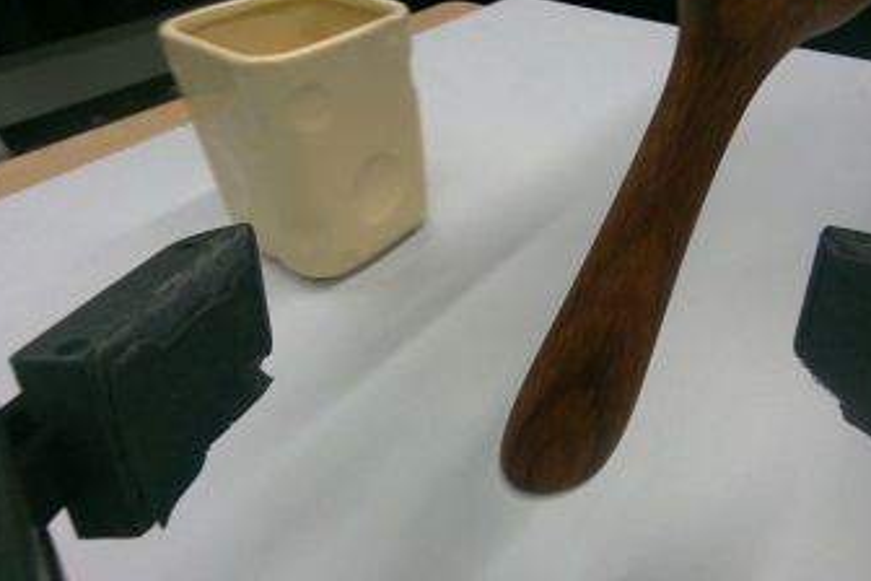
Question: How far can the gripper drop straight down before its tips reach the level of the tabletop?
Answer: The drop is 10.9 centimetres.

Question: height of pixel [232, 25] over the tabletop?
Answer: Its height is 10.2 centimetres.

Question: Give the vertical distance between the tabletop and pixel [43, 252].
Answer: It's 0.0 centimetres up.

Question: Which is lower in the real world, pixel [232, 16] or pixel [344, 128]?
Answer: It's pixel [344, 128].

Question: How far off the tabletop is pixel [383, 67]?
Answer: Its height is 9.4 centimetres.

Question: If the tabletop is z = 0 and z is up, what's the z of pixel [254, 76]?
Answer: It's 10.5 centimetres up.

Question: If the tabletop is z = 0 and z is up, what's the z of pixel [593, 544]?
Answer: It's 0.0 centimetres up.

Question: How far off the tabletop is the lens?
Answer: It's 18.5 centimetres up.

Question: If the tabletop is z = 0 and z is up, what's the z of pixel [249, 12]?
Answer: Its height is 10.5 centimetres.

